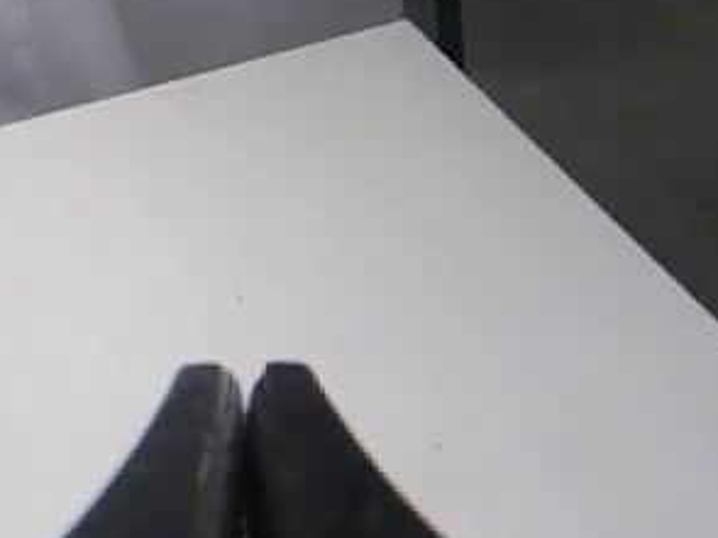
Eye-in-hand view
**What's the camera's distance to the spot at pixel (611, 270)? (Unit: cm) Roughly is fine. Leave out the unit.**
56

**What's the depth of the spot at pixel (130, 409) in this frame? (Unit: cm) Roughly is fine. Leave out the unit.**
50

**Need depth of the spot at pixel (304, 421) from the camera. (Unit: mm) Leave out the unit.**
109

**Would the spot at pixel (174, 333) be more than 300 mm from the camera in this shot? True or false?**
true

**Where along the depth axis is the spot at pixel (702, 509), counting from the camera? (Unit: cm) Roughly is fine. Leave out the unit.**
45

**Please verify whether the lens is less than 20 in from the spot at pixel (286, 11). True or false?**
false

